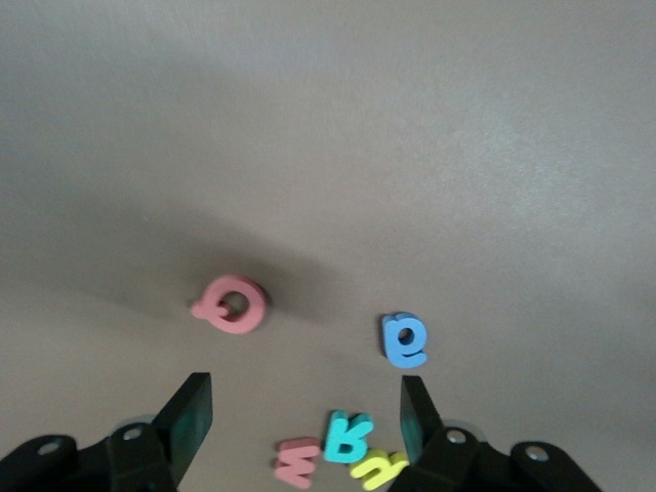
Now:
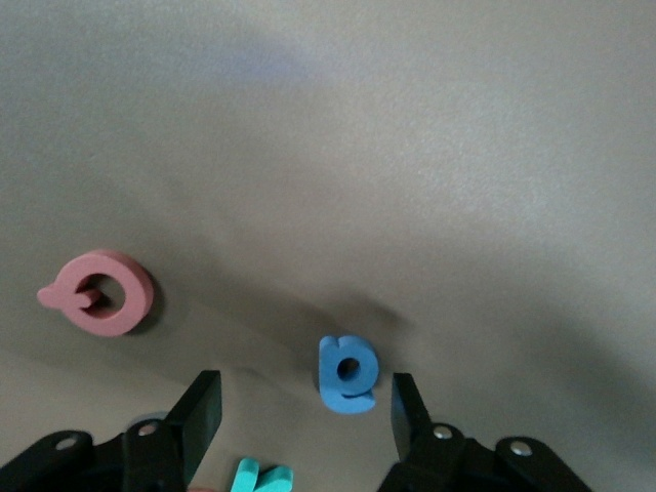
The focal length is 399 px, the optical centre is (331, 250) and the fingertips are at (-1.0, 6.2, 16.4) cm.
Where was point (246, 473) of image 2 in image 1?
[339, 420]
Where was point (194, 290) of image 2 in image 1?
[292, 295]
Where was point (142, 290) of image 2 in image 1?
[260, 300]
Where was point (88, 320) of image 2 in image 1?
[226, 324]
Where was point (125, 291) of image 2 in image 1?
[249, 302]
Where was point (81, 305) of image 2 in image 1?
[221, 315]
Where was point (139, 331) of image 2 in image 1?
[260, 328]
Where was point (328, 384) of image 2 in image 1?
[392, 348]
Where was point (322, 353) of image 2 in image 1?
[385, 326]
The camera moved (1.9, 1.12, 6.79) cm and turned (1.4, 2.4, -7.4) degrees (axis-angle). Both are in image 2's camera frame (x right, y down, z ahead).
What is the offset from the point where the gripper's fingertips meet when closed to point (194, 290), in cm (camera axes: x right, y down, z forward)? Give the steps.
In image 1: (292, 295)
Lens distortion: small
With the camera's turn undone = (292, 295) rotated by (-1.4, -2.4, 7.4) degrees = (269, 299)
Disparity in x = 269 - 194 = 75 px
Pixels from centre = 269 - 331 = -62 px
Depth = (focal length × move right - pixels from centre × move ahead) / disparity = (399 × 1.9 - (-62) × 6.79) / 75 = (758.1 - (-420.98)) / 75 = 1179.08 / 75 = 15.7 cm
Right of the camera = (x - centre x) × depth / focal length = (194 - 331) × 15.7 / 399 = -5.4 cm
Down from the camera = (y - centre y) × depth / focal length = (290 - 250) × 15.7 / 399 = 1.6 cm
Offset = (right, down, depth) - fingertips = (-5.4, 1.6, 15.7) - (-1.0, 6.2, 16.4) = (-4.4, -4.6, -0.7) cm
Would the fingertips close on that exact spot? no
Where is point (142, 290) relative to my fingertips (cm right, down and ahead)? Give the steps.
In image 1: (260, 300)
Lens distortion: small
With the camera's turn undone = (260, 300) rotated by (-1.4, -2.4, 7.4) degrees = (236, 300)
Disparity in x = 236 - 142 = 94 px
Pixels from centre = 236 - 331 = -95 px
Depth = (focal length × move right - pixels from centre × move ahead) / disparity = (399 × 1.9 - (-95) × 6.79) / 94 = (758.1 - (-645.05)) / 94 = 1403.15 / 94 = 14.9 cm
Right of the camera = (x - centre x) × depth / focal length = (142 - 331) × 14.9 / 399 = -7.1 cm
Down from the camera = (y - centre y) × depth / focal length = (290 - 250) × 14.9 / 399 = 1.5 cm
Offset = (right, down, depth) - fingertips = (-7.1, 1.5, 14.9) - (-1.0, 6.2, 16.4) = (-6.1, -4.7, -1.5) cm
Would the fingertips close on that exact spot? no
